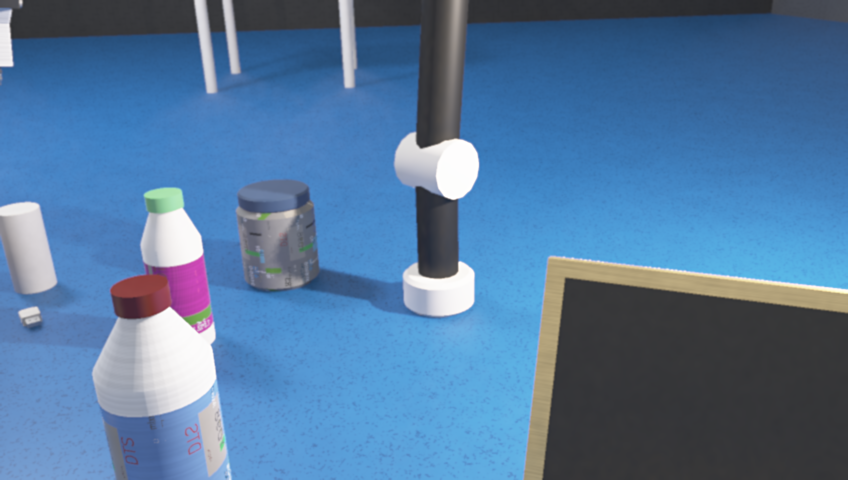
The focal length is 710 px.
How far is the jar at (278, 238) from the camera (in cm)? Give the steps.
Actual size ≈ 11.6 cm
Edge pixels: (271, 180), (285, 290)
Size in pixels = √((285 - 271)² + (290 - 180)²) = 111 px
Depth = focal length × actual size / size in pixels = 710 × 11.6 / 111 = 74.2 cm
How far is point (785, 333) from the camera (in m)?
0.30
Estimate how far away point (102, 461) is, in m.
0.49
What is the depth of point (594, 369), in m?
0.33
